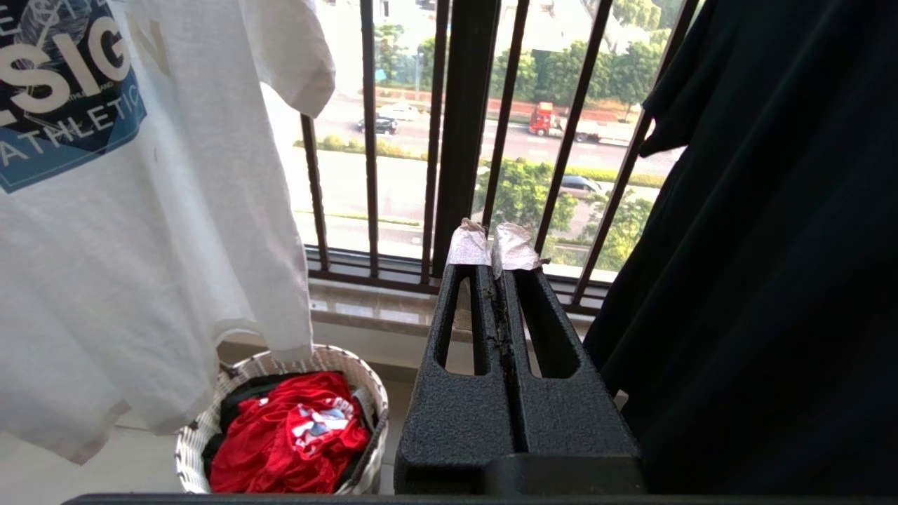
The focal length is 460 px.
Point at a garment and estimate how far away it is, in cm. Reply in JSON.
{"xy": [297, 437], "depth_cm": 77.9}
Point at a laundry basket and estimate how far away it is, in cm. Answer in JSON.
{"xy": [332, 358], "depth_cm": 96.5}
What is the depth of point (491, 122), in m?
0.863
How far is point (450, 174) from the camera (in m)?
0.971
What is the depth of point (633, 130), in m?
0.816
